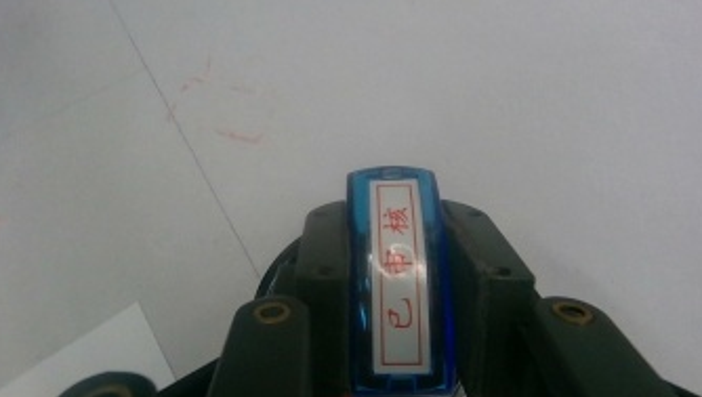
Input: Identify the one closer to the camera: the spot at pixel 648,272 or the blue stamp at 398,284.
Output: The blue stamp at 398,284
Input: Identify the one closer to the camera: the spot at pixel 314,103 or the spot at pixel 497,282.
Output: The spot at pixel 497,282
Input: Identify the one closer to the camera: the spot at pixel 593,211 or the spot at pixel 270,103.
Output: The spot at pixel 593,211
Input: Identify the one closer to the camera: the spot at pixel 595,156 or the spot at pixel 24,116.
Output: The spot at pixel 595,156
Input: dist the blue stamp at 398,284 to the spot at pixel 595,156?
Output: 4.8 in
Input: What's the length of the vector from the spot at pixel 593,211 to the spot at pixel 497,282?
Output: 4.2 in
